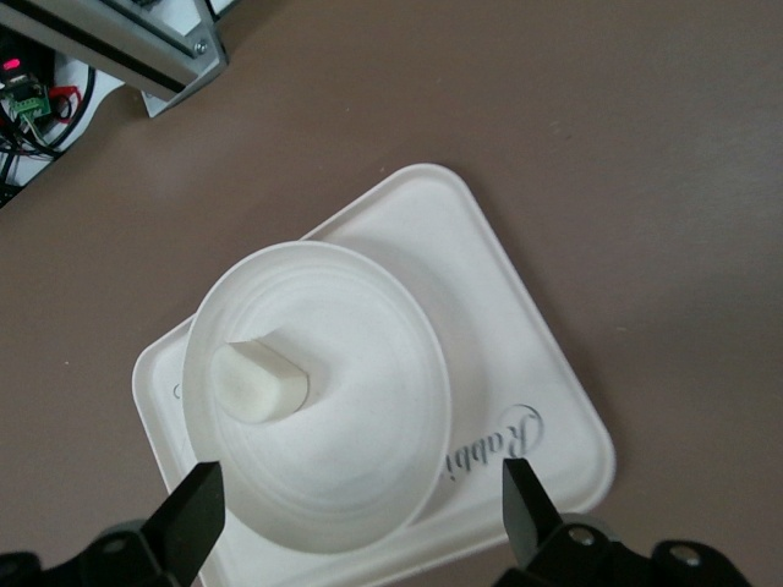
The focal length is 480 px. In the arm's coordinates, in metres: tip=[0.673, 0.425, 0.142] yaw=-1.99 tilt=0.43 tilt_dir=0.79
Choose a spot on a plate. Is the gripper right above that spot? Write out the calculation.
Plate: at (324, 479)
Going straight down, the gripper lands at: (462, 399)
Offset right in the picture ~ -0.098 m
Offset up in the picture ~ -0.061 m
Picture right, in the arm's axes = (cos(yaw), sin(yaw)) = (cos(-1.99), sin(-1.99)) = (-0.407, -0.913)
Picture up, in the arm's axes = (-sin(yaw), cos(yaw)) = (0.913, -0.407)
Move = offset right * picture right + offset up * picture up = -0.098 * (-0.407, -0.913) + (-0.061) * (0.913, -0.407) = (-0.016, 0.114) m
Goal = tip + move = (0.673, 0.425) + (-0.016, 0.114) = (0.657, 0.539) m
Length of the move = sqrt((-0.016)**2 + 0.114**2) = 0.115 m
Lined up (within 0.02 m)? 0.115 >= 0.02, so no
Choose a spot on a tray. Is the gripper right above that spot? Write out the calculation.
Tray: at (520, 404)
Going straight down, the gripper lands at: (462, 399)
Offset right in the picture ~ 0.034 m
Offset up in the picture ~ -0.001 m
Picture right, in the arm's axes = (cos(yaw), sin(yaw)) = (cos(-1.99), sin(-1.99)) = (-0.407, -0.913)
Picture up, in the arm's axes = (-sin(yaw), cos(yaw)) = (0.913, -0.407)
Move = offset right * picture right + offset up * picture up = 0.034 * (-0.407, -0.913) + (-0.001) * (0.913, -0.407) = (-0.015, -0.031) m
Goal = tip + move = (0.673, 0.425) + (-0.015, -0.031) = (0.658, 0.394) m
Length of the move = sqrt((-0.015)**2 + (-0.031)**2) = 0.034 m
Lined up (within 0.02 m)? 0.034 >= 0.02, so no
